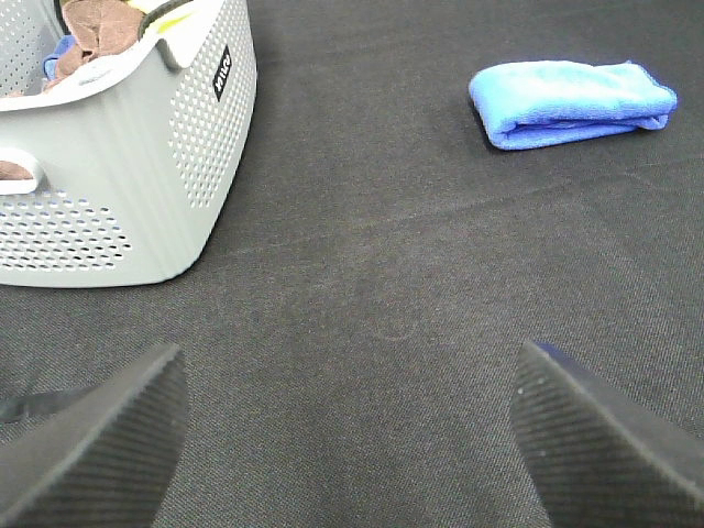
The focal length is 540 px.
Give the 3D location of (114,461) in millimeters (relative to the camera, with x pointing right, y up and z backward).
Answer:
(-37, -35, -86)

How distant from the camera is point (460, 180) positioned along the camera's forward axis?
51.1 centimetres

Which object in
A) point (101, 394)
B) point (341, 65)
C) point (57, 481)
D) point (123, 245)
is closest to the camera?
point (57, 481)

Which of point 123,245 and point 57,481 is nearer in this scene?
point 57,481

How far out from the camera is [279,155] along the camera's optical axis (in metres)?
0.55

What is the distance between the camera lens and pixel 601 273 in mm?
435

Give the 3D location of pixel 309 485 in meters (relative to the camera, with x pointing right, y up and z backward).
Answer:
(-0.025, -0.152, -0.339)

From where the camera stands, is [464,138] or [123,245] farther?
[464,138]

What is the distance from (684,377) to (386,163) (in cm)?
30.1

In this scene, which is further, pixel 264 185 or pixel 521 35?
pixel 521 35

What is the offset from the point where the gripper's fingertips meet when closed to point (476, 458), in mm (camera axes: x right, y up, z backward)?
(80, -106, -225)

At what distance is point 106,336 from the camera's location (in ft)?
1.37

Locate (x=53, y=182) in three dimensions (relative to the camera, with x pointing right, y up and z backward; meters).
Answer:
(-0.185, 0.036, -0.341)

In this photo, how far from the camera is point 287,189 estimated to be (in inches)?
20.21

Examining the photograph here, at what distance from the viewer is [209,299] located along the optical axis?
0.43 m

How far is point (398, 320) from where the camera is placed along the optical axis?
1.359 ft

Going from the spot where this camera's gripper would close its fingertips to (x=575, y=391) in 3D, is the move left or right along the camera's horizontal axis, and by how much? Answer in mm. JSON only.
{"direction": "right", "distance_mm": 39}

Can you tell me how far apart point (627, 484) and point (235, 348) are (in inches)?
13.88

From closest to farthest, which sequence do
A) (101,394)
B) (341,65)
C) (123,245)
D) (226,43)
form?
(101,394), (123,245), (226,43), (341,65)

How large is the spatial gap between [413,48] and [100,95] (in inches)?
17.58

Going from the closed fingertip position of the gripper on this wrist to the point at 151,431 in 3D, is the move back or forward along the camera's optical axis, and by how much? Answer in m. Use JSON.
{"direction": "back", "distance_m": 0.021}

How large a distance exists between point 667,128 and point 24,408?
2.004ft

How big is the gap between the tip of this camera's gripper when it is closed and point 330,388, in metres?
0.27

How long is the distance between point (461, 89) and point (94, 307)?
1.406ft

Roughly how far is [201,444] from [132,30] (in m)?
0.41

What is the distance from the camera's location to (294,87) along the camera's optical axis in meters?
0.62

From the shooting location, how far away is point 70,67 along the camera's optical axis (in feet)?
1.80
